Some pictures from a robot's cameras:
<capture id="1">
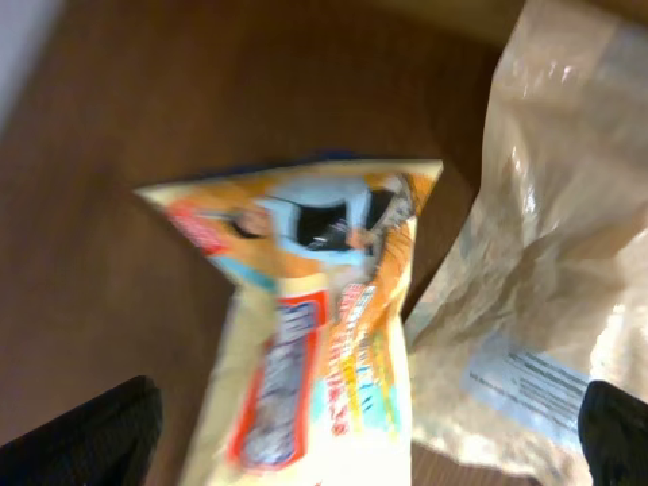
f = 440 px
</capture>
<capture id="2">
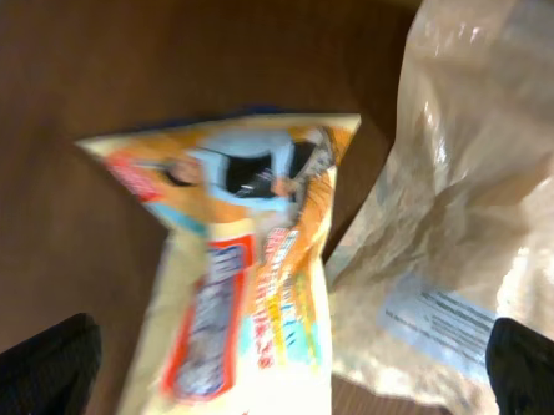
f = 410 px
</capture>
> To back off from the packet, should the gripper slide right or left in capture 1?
Left
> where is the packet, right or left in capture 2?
Right
